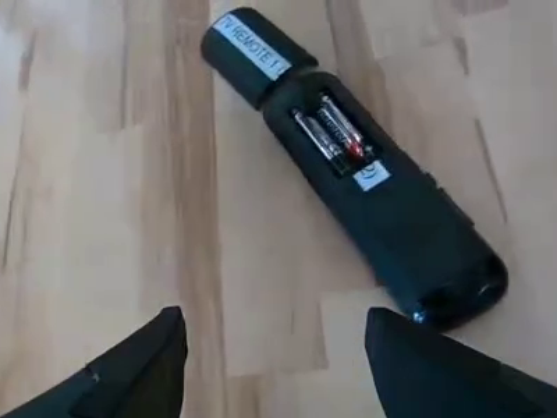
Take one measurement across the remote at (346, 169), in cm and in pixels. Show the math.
Actual span ≈ 4.0 cm
Edge pixels: (318, 194), (388, 134)
Apparent span = sqrt((388 - 318)^2 + (194 - 134)^2) = 92 px
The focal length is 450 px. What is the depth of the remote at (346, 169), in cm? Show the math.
Distance = focal length * actual span / apparent span = 450 * 4.0 / 92 = 19.6 cm
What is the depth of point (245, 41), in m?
0.24
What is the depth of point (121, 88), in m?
0.28
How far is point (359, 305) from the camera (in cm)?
19.2
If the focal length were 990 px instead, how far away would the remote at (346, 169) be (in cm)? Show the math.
Distance = focal length * actual span / apparent span = 990 * 4.0 / 92 = 43.0 cm
